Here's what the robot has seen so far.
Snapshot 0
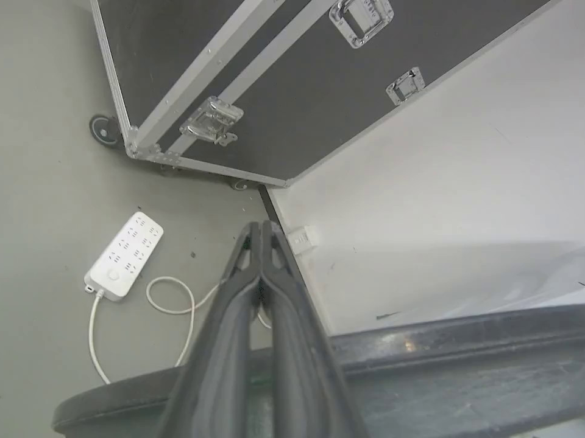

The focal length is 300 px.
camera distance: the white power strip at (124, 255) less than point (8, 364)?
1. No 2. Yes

1.

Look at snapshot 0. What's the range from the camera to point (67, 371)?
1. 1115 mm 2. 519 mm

2.

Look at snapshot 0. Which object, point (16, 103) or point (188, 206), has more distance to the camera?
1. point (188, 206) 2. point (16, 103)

1.

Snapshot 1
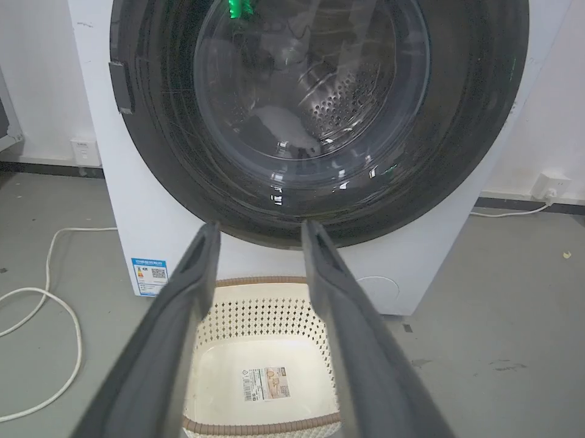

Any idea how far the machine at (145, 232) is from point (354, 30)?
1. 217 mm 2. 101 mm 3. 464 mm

3.

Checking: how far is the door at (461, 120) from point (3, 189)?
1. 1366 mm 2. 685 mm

1.

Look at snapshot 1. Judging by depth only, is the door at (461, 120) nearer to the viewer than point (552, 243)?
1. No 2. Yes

2.

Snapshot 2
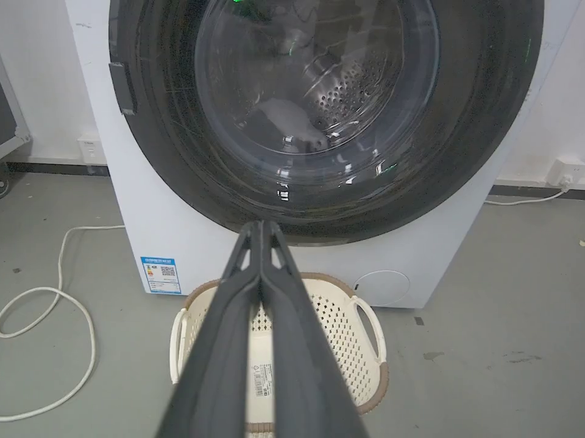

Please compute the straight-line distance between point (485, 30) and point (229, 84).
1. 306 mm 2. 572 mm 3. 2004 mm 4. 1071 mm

1.

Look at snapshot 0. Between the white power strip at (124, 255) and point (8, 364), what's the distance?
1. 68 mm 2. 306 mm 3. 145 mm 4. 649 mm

2.

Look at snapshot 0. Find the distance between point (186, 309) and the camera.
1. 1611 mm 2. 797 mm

2.

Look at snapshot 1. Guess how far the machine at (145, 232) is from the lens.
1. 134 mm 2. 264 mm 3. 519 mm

3.

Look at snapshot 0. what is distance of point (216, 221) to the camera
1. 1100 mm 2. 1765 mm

1.

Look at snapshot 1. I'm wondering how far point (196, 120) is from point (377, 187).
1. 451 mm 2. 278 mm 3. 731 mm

2.

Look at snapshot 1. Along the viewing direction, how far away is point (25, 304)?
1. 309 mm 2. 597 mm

2.

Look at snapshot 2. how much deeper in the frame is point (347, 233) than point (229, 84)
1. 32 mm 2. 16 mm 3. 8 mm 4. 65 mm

4.

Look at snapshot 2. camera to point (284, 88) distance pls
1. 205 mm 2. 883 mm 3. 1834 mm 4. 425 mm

4.

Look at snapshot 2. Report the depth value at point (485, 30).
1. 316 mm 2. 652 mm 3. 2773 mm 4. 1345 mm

1.

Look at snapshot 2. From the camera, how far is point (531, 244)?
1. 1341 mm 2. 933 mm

2.

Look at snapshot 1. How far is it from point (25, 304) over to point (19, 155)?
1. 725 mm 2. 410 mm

1.

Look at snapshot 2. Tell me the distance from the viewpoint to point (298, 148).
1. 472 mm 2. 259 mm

1.

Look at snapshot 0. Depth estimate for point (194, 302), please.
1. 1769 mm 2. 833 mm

2.

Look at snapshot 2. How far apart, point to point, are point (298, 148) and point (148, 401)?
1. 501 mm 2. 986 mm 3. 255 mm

1.

